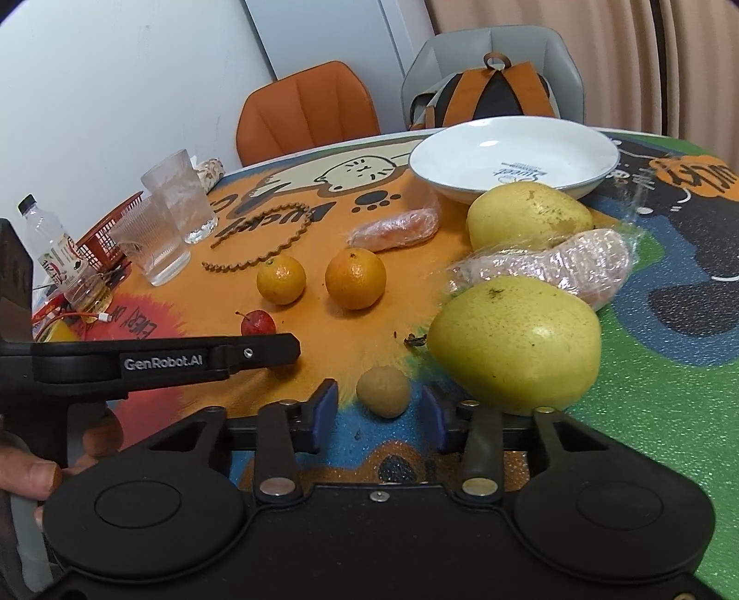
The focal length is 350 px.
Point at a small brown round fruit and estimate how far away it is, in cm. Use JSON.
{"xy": [383, 388], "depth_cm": 16.5}
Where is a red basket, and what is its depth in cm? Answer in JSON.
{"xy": [96, 244], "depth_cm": 47.4}
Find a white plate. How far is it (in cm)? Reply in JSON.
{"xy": [468, 159], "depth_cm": 34.5}
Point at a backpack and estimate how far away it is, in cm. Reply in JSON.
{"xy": [486, 92], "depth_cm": 63.1}
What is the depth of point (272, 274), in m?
0.248
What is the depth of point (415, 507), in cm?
5.3
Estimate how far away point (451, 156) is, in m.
0.344
